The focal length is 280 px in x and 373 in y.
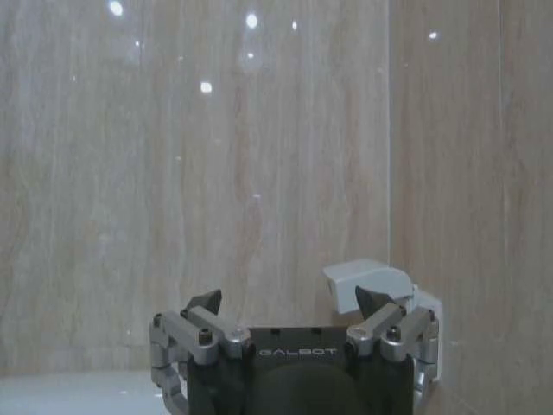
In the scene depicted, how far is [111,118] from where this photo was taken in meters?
0.488

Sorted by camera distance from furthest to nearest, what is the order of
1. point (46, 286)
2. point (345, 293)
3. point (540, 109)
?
point (46, 286) > point (345, 293) > point (540, 109)

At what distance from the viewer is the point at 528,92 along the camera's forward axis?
0.256 meters

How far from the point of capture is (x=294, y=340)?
13.1 cm

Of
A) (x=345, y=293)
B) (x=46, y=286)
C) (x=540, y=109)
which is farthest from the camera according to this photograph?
(x=46, y=286)

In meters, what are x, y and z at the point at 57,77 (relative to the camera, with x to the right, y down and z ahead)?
(-0.391, -0.182, 0.486)

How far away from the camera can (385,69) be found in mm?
533

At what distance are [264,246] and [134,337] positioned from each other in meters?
0.248

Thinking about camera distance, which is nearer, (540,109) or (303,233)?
(540,109)

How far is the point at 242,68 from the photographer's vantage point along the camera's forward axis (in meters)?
0.514

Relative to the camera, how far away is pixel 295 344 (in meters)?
0.129

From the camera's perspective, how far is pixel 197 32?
0.512 m

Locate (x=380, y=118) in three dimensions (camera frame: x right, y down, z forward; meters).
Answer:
(0.191, -0.136, 0.525)

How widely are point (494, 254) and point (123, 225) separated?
20.86 inches

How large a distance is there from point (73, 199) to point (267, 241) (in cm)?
33.7

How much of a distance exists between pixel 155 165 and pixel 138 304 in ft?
0.596

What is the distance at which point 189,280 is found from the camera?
19.02 inches

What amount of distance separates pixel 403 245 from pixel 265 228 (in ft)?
0.772

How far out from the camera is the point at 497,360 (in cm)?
28.6

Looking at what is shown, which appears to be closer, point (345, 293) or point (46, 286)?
point (345, 293)

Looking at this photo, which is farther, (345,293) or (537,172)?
(345,293)

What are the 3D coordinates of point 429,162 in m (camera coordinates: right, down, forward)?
(0.217, -0.056, 0.400)

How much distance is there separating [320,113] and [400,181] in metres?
0.169
